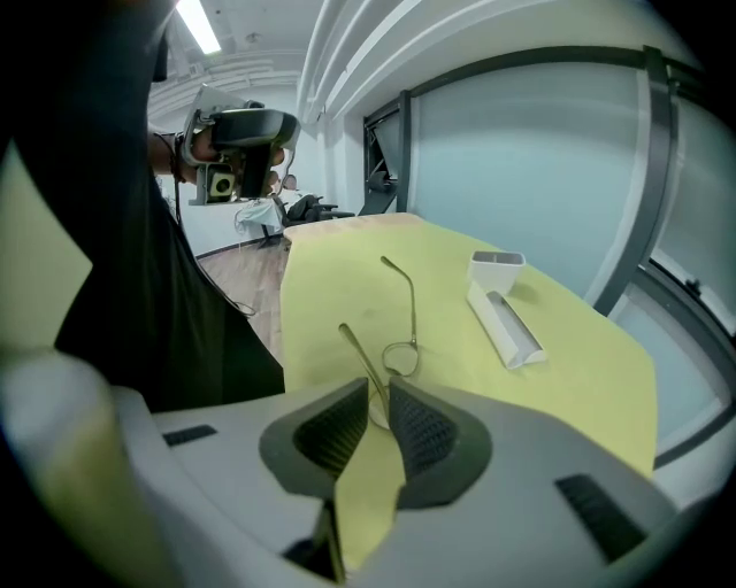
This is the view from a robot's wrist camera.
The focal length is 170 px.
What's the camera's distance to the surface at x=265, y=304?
The distance from the camera to the surface at x=265, y=304 is 139.3 centimetres.
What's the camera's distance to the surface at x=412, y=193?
The distance from the camera to the surface at x=412, y=193 is 149.8 centimetres.
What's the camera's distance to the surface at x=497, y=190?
The distance from the camera to the surface at x=497, y=190 is 78.7 centimetres.
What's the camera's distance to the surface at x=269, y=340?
The distance from the camera to the surface at x=269, y=340 is 108.9 centimetres.
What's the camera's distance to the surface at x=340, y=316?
The distance from the camera to the surface at x=340, y=316 is 30.7 centimetres.
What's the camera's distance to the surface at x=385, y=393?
The distance from the camera to the surface at x=385, y=393 is 19.6 centimetres.
